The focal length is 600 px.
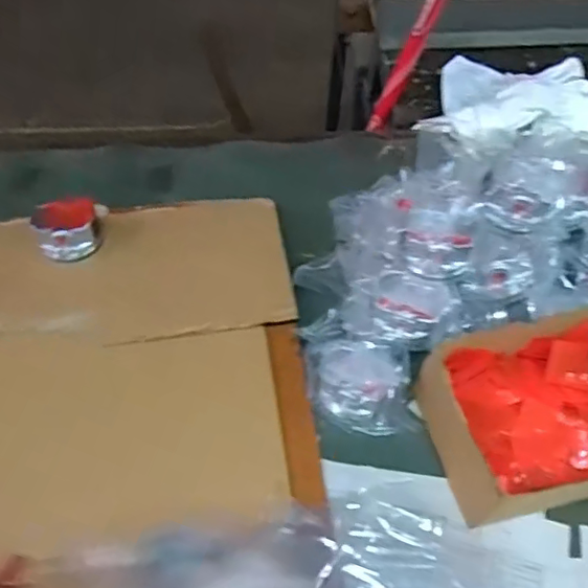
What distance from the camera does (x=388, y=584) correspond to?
499 mm

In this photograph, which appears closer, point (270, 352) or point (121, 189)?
point (270, 352)

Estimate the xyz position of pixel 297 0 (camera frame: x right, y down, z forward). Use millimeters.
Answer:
(9, -884, 1951)

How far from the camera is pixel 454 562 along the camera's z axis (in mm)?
513

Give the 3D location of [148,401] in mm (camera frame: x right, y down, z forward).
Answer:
(-136, 101, 550)

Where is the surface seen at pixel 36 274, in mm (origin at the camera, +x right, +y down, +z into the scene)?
(-309, -21, 719)

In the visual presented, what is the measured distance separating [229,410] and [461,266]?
26.7cm

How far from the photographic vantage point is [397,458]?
599 mm

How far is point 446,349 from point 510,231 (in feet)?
0.436

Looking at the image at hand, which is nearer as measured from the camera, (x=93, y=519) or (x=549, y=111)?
(x=93, y=519)

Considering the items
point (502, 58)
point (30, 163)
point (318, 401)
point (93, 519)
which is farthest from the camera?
point (502, 58)

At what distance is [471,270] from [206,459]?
0.316m

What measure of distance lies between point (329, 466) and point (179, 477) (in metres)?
0.147

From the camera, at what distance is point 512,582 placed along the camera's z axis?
1.652 feet

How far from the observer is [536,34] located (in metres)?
1.000

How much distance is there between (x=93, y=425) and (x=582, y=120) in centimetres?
68.8

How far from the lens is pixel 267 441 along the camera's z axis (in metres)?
0.614

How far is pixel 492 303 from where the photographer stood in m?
0.607

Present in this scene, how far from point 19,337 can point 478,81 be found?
2.294 ft

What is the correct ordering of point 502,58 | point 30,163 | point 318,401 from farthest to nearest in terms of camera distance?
point 502,58 → point 30,163 → point 318,401

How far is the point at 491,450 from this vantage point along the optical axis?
53.4 centimetres

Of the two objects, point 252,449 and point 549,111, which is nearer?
point 252,449

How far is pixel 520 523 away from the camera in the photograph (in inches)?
20.96
